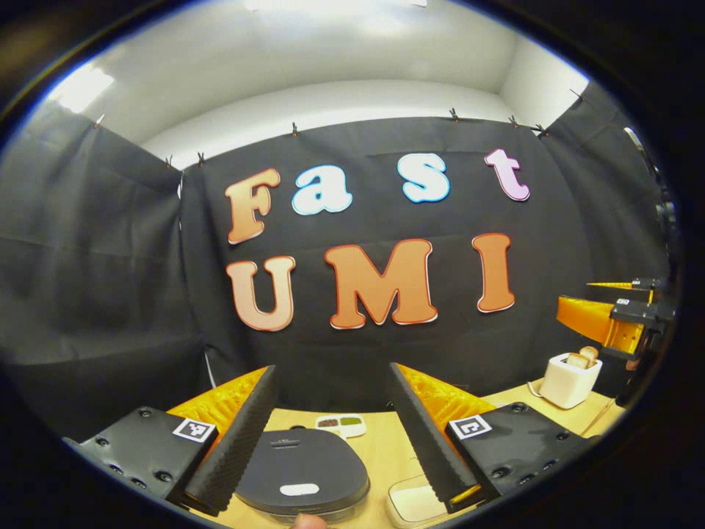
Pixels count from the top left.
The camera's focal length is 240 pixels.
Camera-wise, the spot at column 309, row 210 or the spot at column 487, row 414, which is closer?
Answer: the spot at column 487, row 414
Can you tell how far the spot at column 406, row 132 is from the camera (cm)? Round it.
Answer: 96 centimeters
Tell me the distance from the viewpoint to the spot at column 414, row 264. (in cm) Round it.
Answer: 82 centimeters
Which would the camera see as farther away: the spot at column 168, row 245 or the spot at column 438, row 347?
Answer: the spot at column 168, row 245
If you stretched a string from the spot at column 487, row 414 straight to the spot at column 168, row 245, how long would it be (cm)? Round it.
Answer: 131 centimeters
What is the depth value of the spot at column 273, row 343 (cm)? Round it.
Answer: 88 centimeters
